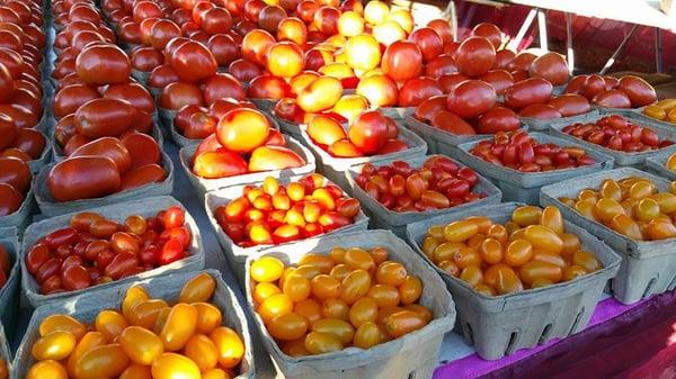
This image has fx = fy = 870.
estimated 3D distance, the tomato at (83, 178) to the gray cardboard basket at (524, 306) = 37.3 cm.
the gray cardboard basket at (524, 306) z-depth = 61.5 cm.
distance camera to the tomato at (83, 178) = 72.7 cm.
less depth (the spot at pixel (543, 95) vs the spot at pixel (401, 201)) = The spot at pixel (401, 201).
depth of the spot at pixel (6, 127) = 79.7 cm.
